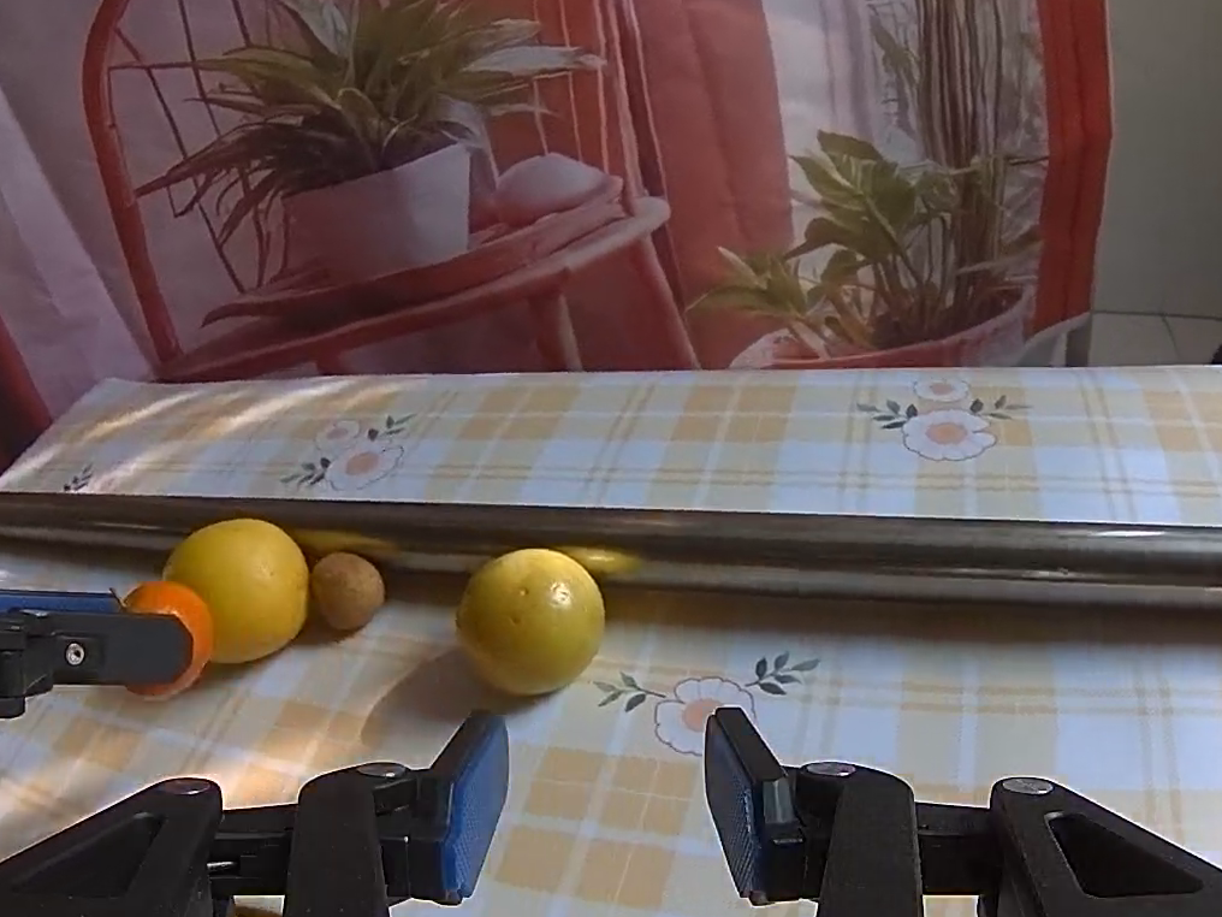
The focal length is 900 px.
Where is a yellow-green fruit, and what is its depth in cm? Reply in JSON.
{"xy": [532, 622], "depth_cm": 27.4}
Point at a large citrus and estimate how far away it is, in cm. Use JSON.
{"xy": [239, 589], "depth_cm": 30.5}
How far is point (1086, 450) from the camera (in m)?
0.323
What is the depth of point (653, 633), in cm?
30.0
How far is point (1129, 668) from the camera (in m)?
0.241
